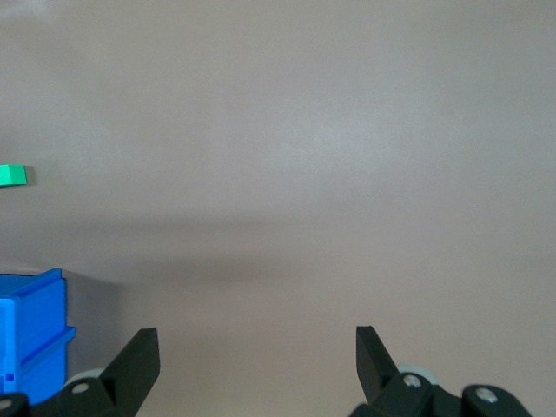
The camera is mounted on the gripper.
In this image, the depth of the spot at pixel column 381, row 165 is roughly 60.6 cm.
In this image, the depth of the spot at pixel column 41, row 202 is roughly 63.1 cm.
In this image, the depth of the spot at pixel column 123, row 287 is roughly 64.6 cm.
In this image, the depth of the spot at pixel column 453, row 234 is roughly 61.7 cm.
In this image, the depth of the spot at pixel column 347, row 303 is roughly 63.7 cm.
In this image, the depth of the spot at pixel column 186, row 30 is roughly 58.8 cm.
